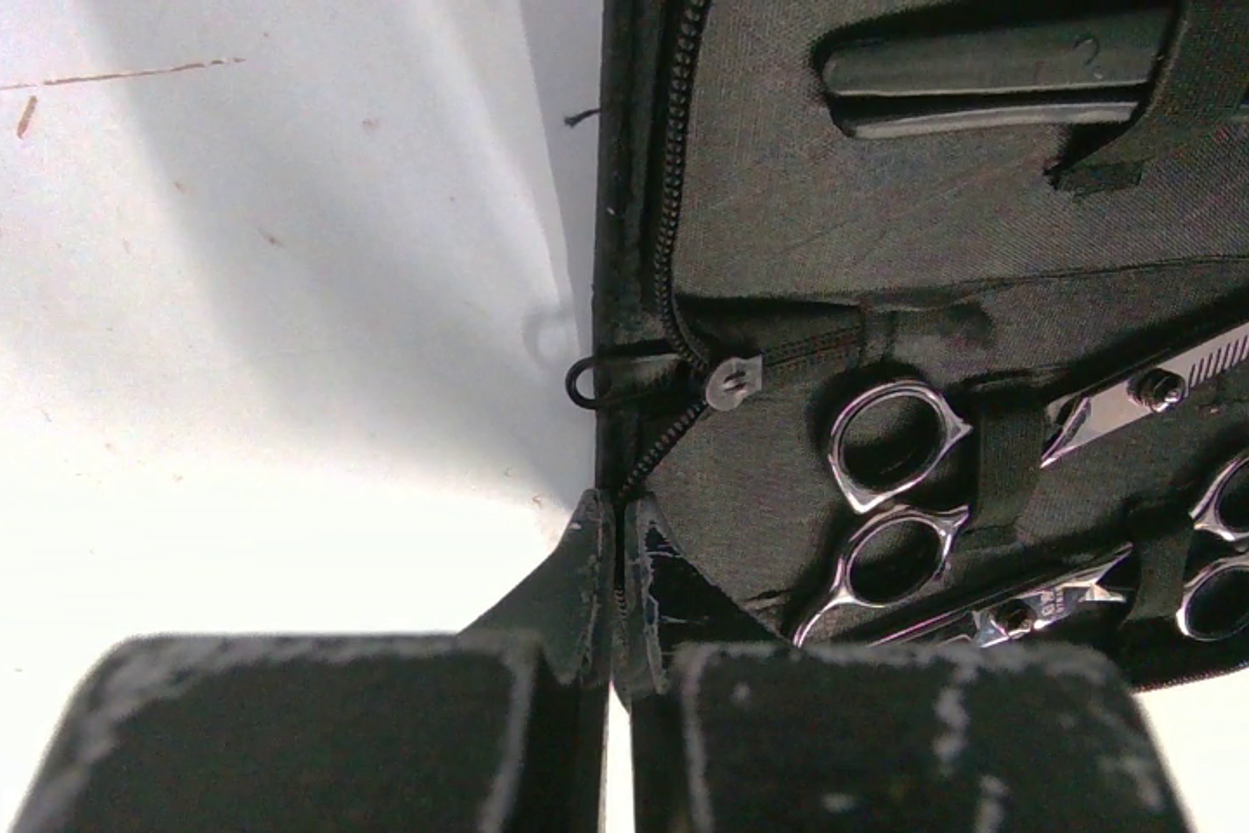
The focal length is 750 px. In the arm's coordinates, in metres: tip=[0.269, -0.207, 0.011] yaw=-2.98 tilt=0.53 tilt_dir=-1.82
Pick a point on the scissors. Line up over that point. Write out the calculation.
Scissors: at (1135, 394)
Spot straight below the gripper: (621, 504)
Error right in the image ≈ 0.109 m
Error up in the image ≈ 0.019 m
Image right, in the arm's axes = (cos(yaw), sin(yaw)) = (cos(-2.98), sin(-2.98)) = (-0.987, -0.161)
Image up, in the arm's axes = (-sin(yaw), cos(yaw)) = (0.161, -0.987)
Move = error right · image right + error up · image up = 0.109 · (-0.987, -0.161) + 0.019 · (0.161, -0.987) = (-0.105, -0.036) m
Goal = tip + move = (0.269, -0.207) + (-0.105, -0.036) = (0.164, -0.243) m
Length of the move = √((-0.105)² + (-0.036)²) = 0.111 m
Lined up already (within 0.02 m)? 0.111 ≥ 0.02, so no
